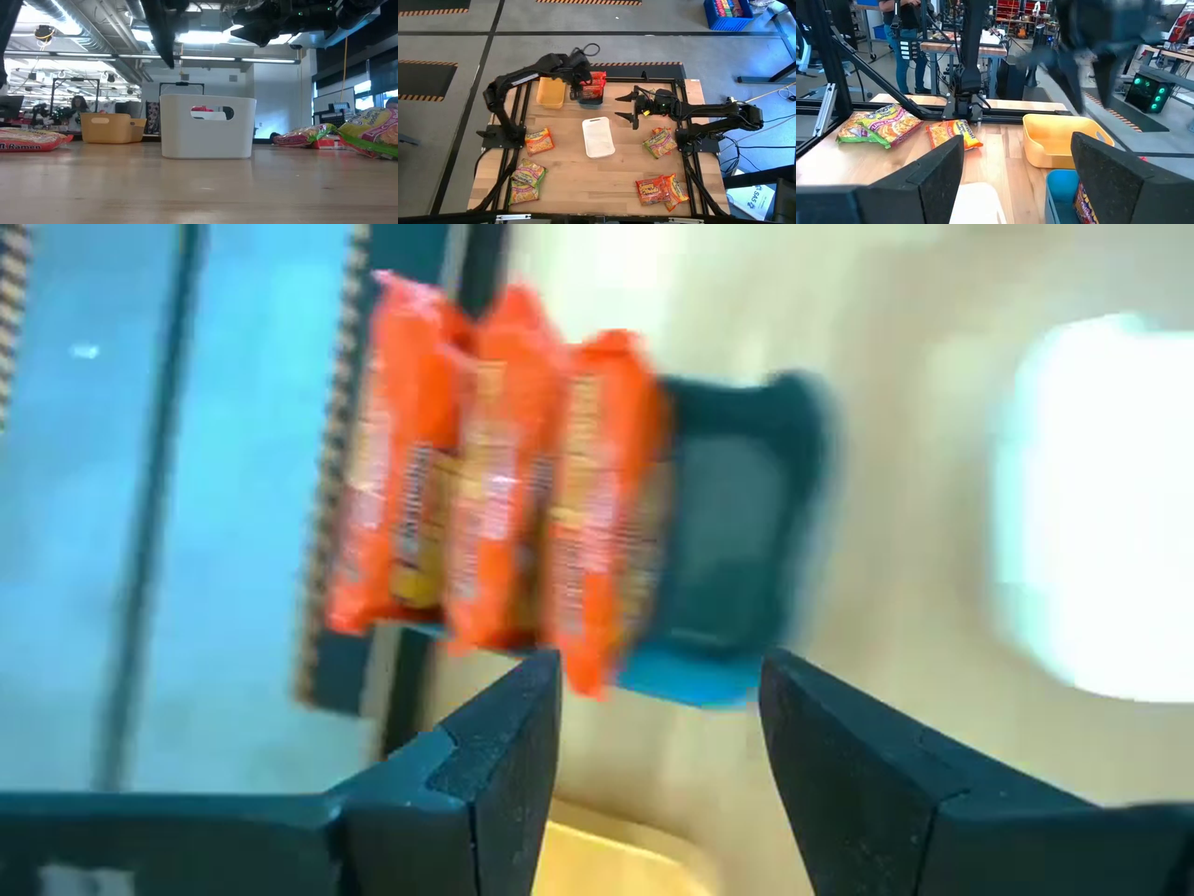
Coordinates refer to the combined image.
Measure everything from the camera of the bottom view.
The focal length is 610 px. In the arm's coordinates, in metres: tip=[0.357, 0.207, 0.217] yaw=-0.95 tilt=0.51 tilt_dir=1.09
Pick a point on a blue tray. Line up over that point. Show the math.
Blue tray: at (739, 530)
Spot straight below the gripper: (724, 644)
Offset right in the image ≈ 0.009 m
Offset up in the image ≈ 0.060 m
Image right, in the arm's axes = (cos(yaw), sin(yaw)) = (cos(-0.95), sin(-0.95)) = (0.582, -0.813)
Image up, in the arm's axes = (-sin(yaw), cos(yaw)) = (0.813, 0.582)
Move = offset right × image right + offset up × image up = 0.009 × (0.582, -0.813) + 0.060 × (0.813, 0.582) = (0.054, 0.028) m
Goal = tip + move = (0.357, 0.207) + (0.054, 0.028) = (0.411, 0.235) m
Distance to move = √(0.054² + 0.028²) = 0.061 m
Already lined up (within 0.02 m)? 0.061 ≥ 0.02, so no
